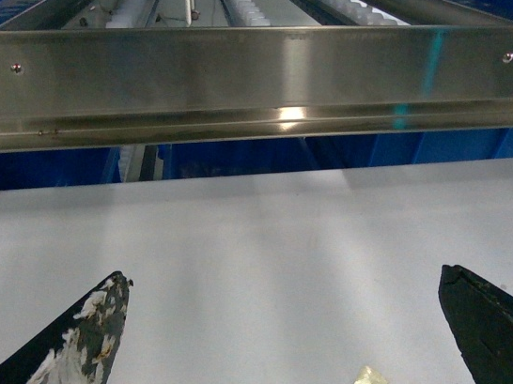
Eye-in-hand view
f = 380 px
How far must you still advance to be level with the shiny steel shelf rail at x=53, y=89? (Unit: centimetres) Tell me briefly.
The shiny steel shelf rail at x=53, y=89: 22.8 centimetres.
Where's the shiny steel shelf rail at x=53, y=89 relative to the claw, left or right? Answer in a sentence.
The answer is left.
